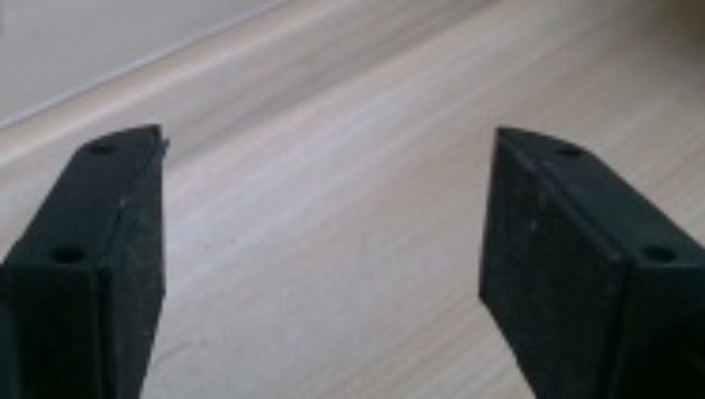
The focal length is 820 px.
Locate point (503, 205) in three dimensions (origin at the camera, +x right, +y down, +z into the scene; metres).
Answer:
(0.020, 0.001, 0.111)

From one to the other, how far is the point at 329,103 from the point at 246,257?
0.169 ft

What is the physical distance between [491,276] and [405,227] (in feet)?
0.25

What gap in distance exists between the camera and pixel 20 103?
0.18 m

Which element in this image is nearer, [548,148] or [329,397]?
[548,148]

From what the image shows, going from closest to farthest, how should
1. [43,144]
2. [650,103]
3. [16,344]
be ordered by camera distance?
[16,344], [43,144], [650,103]

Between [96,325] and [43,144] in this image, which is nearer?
[96,325]

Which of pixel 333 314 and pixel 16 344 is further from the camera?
pixel 333 314

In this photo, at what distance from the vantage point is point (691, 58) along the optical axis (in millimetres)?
245

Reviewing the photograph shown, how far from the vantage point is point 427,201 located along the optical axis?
0.651ft

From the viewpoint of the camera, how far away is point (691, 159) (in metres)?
0.22

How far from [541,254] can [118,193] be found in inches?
1.94

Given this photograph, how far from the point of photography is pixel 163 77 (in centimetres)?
20.6

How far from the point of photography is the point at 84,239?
8.1 centimetres

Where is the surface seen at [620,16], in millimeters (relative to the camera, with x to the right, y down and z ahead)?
(78, -54, 250)

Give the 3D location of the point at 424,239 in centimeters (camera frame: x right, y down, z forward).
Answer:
(1.6, 0.9, 19.2)

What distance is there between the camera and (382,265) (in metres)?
0.19

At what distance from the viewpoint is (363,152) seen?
8.02 inches

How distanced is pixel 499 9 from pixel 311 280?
0.11m

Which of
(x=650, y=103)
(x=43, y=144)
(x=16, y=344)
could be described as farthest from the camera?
(x=650, y=103)

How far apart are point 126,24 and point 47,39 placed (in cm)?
2.0

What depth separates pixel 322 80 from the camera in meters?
0.21
